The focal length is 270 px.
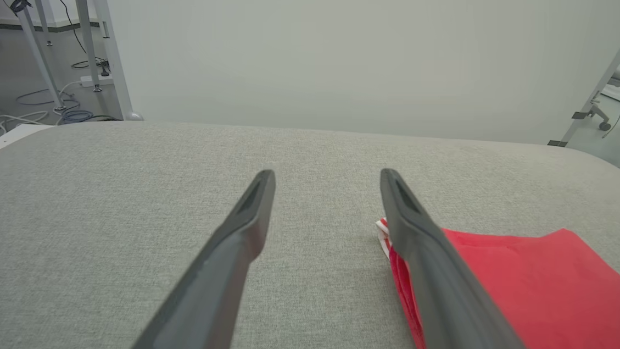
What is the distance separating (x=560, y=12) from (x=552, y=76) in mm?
154

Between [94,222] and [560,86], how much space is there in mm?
963

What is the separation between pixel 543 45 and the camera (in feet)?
1.883

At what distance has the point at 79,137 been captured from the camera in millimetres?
371

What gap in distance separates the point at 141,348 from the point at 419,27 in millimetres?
676

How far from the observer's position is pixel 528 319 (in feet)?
0.644

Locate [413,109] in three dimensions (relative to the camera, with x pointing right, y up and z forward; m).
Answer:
(0.267, 0.170, 0.675)

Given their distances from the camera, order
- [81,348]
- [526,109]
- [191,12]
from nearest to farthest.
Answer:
1. [81,348]
2. [191,12]
3. [526,109]

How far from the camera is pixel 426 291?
0.223ft

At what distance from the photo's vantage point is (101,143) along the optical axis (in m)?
0.357

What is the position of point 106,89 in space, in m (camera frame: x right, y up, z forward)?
(-1.084, 0.454, 1.395)

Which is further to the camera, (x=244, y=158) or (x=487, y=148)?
(x=487, y=148)

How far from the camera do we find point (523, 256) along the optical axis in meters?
0.241

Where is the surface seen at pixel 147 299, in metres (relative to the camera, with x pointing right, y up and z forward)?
(-0.118, -0.091, 0.198)

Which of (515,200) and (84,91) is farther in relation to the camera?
(84,91)

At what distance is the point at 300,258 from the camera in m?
0.235

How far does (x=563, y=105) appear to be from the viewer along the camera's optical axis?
0.665 metres

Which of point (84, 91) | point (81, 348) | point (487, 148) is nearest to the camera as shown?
point (81, 348)

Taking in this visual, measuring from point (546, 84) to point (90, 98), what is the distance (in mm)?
1825

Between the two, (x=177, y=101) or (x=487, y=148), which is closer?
(x=487, y=148)

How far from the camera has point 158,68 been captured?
2.020ft

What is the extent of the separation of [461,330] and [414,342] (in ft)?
0.544

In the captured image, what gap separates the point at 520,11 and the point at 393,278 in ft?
2.179
